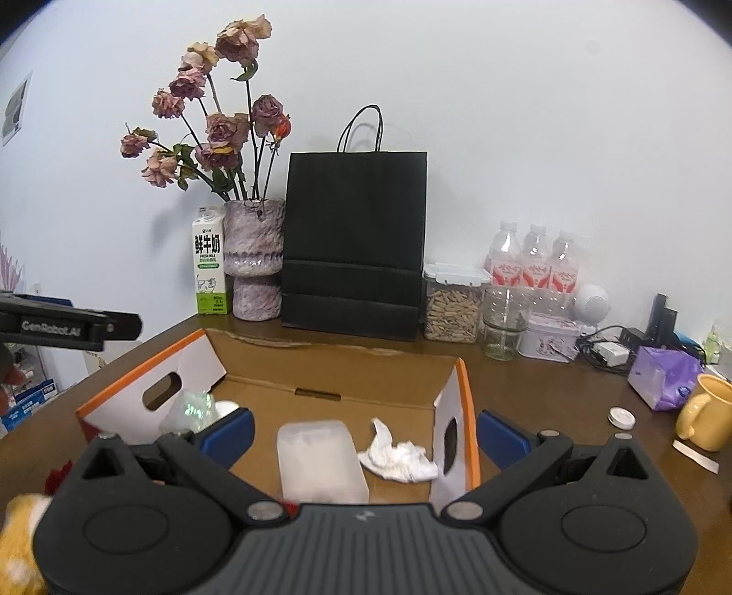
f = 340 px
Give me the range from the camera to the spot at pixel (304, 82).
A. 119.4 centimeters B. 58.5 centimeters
B. 58.5 centimeters
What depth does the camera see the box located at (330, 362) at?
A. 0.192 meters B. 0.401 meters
B. 0.401 meters
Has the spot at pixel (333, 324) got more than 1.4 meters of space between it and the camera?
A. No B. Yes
A. No
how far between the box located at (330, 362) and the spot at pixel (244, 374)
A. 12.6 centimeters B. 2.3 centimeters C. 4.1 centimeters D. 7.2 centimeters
A. 12.6 centimeters
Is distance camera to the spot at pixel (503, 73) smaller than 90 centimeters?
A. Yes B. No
A. Yes
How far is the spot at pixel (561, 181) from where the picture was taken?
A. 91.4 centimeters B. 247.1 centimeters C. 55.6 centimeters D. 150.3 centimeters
C. 55.6 centimeters
